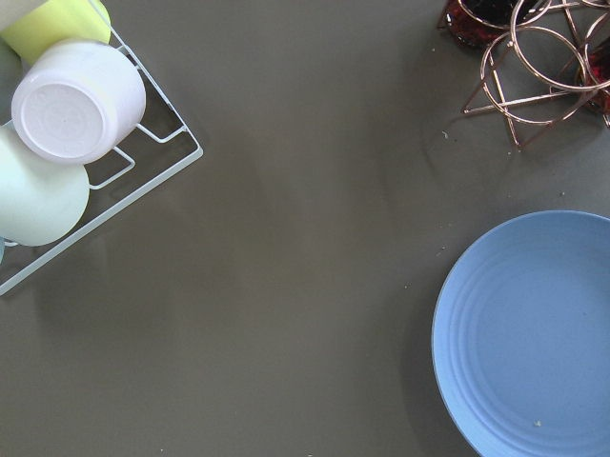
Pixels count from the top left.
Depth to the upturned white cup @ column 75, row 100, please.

255mm

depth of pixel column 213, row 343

387mm

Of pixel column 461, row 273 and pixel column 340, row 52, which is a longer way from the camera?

pixel column 340, row 52

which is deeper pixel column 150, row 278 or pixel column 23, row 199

pixel column 150, row 278

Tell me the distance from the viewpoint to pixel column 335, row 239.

399mm

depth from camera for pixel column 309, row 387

380mm

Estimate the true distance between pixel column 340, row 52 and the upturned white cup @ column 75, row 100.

259mm

